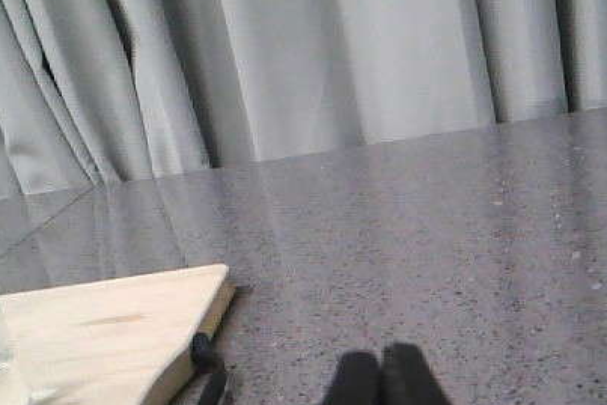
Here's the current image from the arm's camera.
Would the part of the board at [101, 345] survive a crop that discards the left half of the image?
No.
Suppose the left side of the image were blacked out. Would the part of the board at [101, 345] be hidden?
Yes.
